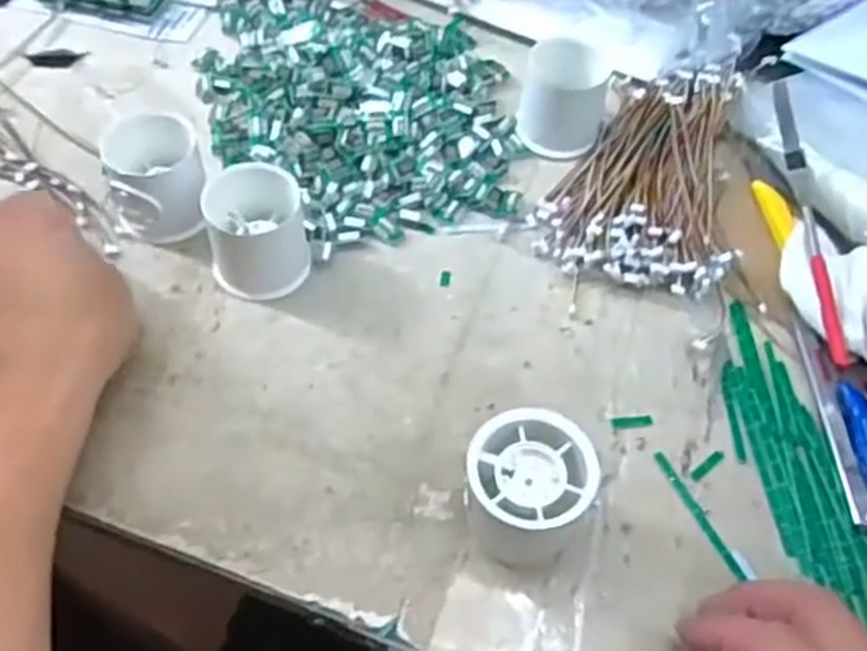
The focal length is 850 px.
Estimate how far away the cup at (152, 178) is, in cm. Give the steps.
Edge pixels: (157, 112), (157, 244)
Real size ≈ 7.4 cm
Apparent size = 244 - 112 = 132 px
Depth = focal length * real size / apparent size = 850 * 7.4 / 132 = 47.7 cm
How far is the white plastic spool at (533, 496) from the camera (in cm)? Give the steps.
Edge pixels: (533, 408), (533, 565)
Real size ≈ 7.1 cm
Apparent size = 565 - 408 = 157 px
Depth = focal length * real size / apparent size = 850 * 7.1 / 157 = 38.4 cm
